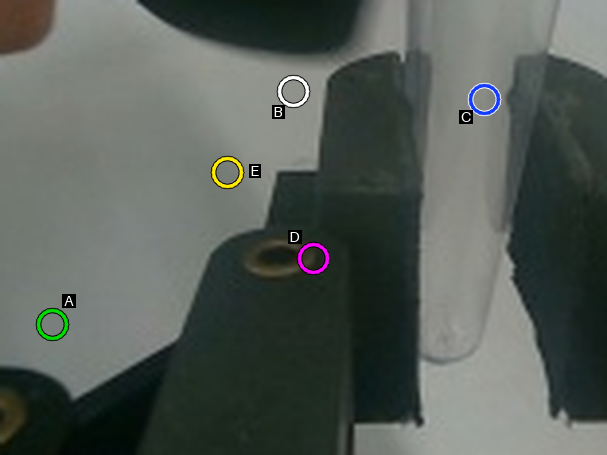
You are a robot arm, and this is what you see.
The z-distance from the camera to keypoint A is 0.226 metres.
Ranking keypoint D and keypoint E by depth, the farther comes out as keypoint E.
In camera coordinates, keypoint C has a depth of 0.076 metres.
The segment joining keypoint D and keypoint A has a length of 0.166 metres.
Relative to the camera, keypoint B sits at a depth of 0.256 metres.
